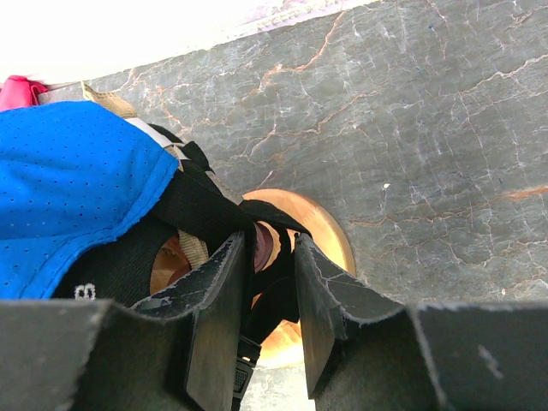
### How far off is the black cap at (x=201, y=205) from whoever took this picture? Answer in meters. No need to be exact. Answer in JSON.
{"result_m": 0.13}

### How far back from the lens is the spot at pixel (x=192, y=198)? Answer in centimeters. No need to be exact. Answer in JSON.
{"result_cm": 12}

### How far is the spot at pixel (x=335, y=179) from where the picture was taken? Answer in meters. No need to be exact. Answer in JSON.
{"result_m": 0.29}

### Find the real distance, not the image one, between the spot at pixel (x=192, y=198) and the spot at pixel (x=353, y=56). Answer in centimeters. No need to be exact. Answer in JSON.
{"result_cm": 23}

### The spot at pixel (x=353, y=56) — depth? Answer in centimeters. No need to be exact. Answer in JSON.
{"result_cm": 29}

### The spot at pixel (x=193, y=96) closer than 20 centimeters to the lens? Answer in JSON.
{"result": false}

